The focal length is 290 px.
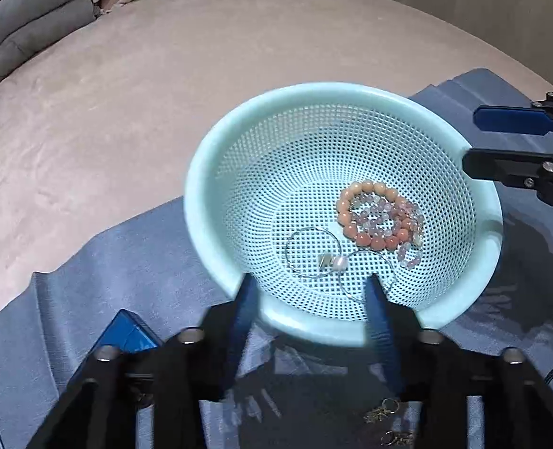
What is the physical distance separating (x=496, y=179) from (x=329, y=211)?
14.2 centimetres

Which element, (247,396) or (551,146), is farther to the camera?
(551,146)

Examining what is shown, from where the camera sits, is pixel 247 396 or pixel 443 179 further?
pixel 443 179

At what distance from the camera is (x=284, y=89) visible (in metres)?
0.217

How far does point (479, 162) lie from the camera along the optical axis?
12.0 centimetres

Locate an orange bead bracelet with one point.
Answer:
(372, 215)

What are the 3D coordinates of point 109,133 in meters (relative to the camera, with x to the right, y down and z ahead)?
(-0.214, -0.110, 0.314)

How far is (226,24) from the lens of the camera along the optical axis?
477mm

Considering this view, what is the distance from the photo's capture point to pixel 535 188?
97mm

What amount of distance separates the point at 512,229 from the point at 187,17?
732 mm

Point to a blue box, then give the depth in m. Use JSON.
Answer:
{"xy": [129, 336], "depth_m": 0.177}

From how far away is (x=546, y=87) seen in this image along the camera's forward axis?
0.366 m

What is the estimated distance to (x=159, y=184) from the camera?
10.37 inches

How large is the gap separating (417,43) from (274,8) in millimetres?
323

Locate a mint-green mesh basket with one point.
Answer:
[224, 146]

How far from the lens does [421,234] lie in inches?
8.63

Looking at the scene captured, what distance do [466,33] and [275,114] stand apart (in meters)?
0.642

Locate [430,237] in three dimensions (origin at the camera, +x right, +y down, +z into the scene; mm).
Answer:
(124, 12, 214)

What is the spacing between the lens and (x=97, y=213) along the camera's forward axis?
0.818 feet

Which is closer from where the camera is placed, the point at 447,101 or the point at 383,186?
the point at 383,186

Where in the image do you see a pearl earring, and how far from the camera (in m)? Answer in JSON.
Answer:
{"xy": [338, 263], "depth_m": 0.217}
